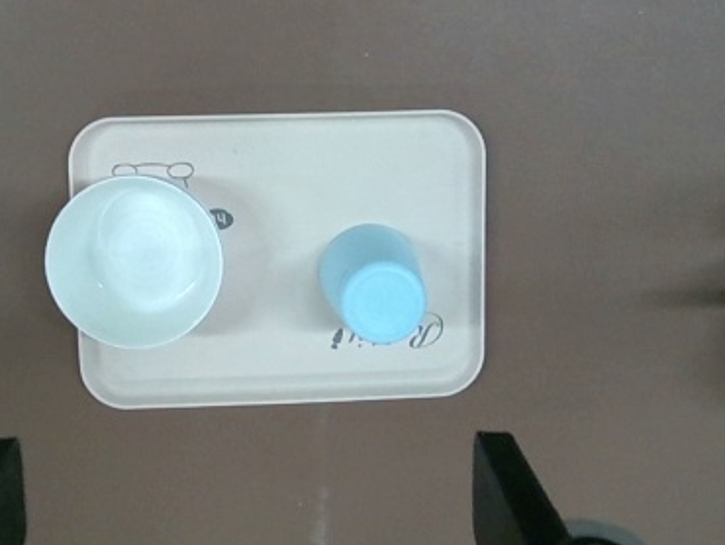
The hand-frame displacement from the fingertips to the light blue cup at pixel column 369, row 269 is 54 mm to the right, 35 mm down and 320 mm forward.
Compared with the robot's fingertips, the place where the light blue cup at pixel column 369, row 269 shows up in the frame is higher.
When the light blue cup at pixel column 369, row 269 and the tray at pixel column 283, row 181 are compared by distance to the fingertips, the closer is the light blue cup.
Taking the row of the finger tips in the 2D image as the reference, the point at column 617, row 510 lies below it.
